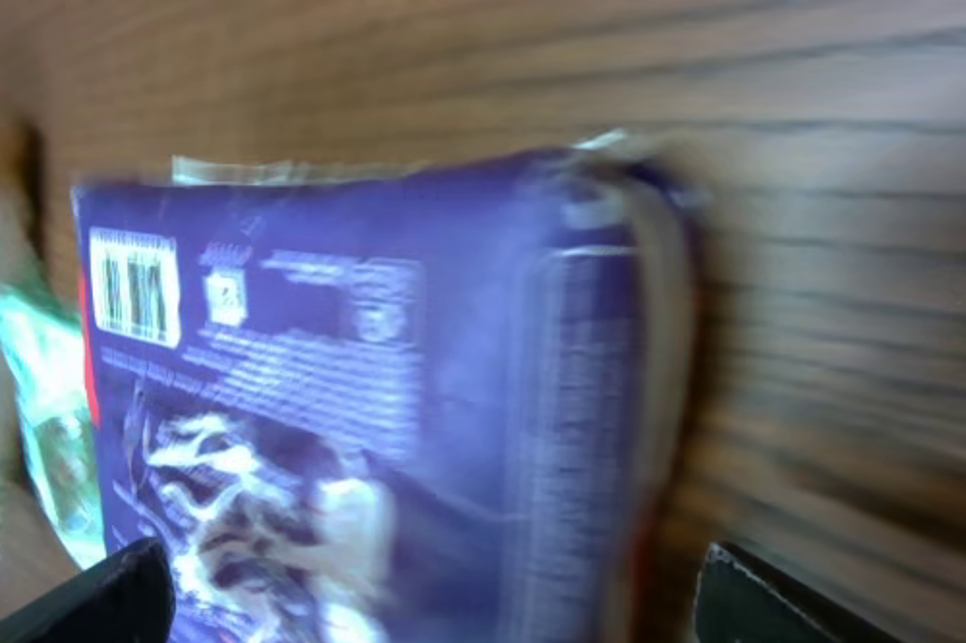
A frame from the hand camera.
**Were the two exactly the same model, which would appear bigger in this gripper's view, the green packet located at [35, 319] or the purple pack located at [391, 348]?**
The purple pack

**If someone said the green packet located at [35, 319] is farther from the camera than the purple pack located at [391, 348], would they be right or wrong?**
Right

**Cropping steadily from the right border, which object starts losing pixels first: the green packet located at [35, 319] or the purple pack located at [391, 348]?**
The purple pack

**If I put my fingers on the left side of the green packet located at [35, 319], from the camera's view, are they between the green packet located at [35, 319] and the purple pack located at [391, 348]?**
No

